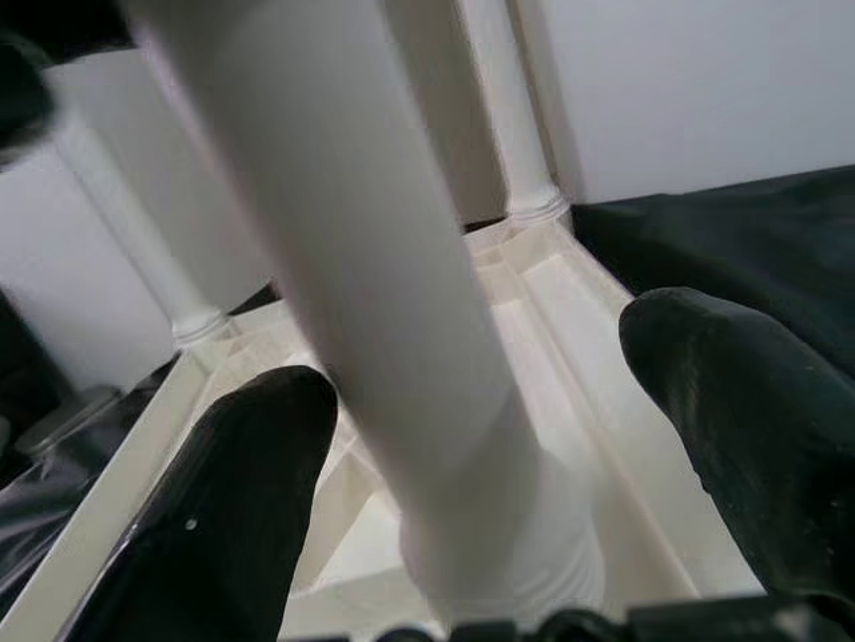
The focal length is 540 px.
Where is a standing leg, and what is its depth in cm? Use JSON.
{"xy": [401, 347], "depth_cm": 8.2}
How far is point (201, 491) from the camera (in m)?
0.06
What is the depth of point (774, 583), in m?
0.07
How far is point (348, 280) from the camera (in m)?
0.08
